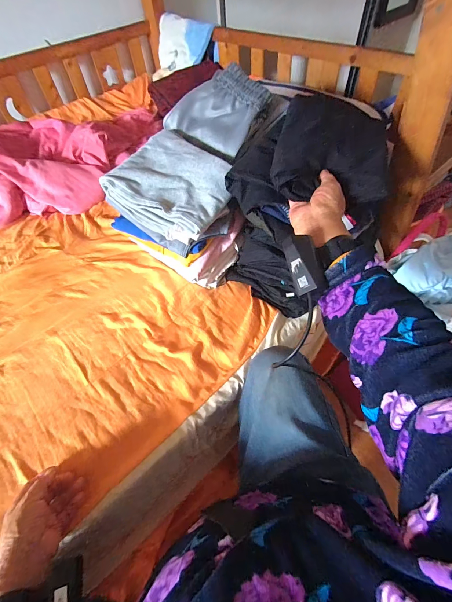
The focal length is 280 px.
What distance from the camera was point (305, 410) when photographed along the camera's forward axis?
16.29 inches

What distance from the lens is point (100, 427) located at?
1.600ft

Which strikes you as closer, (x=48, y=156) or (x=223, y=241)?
(x=223, y=241)

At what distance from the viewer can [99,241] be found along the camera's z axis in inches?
30.25

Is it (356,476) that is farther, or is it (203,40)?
(203,40)

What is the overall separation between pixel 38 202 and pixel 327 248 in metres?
0.87

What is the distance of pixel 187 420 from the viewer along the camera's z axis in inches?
19.03

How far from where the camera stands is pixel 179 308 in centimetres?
61.6

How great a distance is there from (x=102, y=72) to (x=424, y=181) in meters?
1.58

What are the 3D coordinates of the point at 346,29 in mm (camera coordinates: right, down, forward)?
(688, -1552, 1610)

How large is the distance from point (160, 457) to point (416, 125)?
681 millimetres

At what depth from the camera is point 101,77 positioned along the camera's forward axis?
4.540 feet

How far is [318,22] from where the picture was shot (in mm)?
1624

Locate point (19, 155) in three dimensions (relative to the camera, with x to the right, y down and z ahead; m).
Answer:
(-0.735, -0.519, 1.003)

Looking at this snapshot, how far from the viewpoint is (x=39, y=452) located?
1.530 feet

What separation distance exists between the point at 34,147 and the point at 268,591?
4.325ft

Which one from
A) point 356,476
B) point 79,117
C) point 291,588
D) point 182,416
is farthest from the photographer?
point 79,117

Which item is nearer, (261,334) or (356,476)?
(356,476)

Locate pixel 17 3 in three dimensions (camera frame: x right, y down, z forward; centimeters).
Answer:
(-94.2, -134.6, 127.0)

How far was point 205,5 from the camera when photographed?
1591 mm

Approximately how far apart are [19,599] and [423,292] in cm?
72.8

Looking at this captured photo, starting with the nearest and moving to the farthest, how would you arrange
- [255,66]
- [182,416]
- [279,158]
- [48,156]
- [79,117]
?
[279,158] → [182,416] → [48,156] → [255,66] → [79,117]

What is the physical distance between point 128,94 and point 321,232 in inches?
62.53
